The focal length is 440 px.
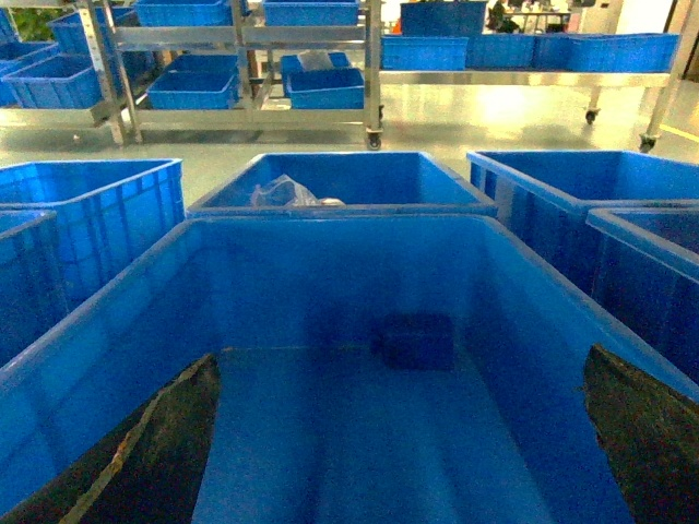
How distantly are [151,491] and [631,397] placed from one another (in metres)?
0.088

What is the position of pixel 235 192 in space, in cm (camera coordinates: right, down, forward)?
(-18.0, -11.8, 64.5)

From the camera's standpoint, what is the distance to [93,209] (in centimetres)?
59.2

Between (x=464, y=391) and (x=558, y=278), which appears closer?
(x=558, y=278)

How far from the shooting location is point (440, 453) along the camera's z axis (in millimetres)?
367

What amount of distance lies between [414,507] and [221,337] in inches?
11.15

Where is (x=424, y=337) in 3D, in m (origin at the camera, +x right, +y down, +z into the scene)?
(0.067, 0.067, 0.455)

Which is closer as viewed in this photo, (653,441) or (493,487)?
(653,441)

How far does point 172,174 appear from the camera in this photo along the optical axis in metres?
0.856

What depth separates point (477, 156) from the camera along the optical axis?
2.765 ft

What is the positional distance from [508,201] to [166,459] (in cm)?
70.5

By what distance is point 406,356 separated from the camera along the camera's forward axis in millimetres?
461

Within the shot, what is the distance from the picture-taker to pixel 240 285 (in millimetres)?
480

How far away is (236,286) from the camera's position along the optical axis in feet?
1.577

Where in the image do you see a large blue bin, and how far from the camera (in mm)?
[98, 326], 269 mm

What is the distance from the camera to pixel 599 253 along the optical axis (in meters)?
0.459

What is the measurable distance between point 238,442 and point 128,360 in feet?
0.430
